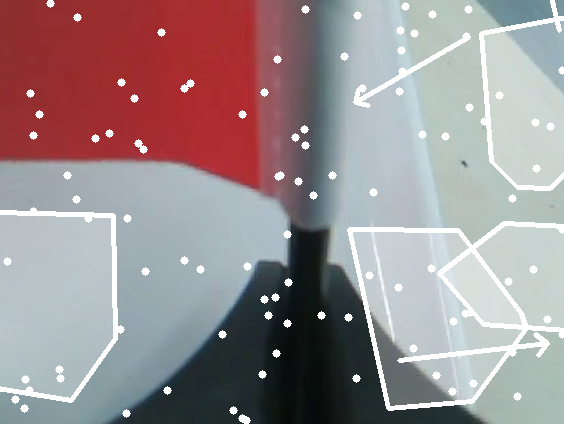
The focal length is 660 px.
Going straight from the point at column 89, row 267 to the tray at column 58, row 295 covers 0.009 m.
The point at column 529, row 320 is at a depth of 0.223 m.
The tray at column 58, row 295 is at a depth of 0.144 m.
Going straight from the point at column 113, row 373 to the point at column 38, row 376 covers 0.015 m.
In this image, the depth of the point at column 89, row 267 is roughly 0.149 m.
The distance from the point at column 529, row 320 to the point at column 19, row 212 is 0.163 m.
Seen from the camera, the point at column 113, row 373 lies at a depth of 0.146 m.
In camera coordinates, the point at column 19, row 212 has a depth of 0.145 m.
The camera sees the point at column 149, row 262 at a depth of 0.157 m.
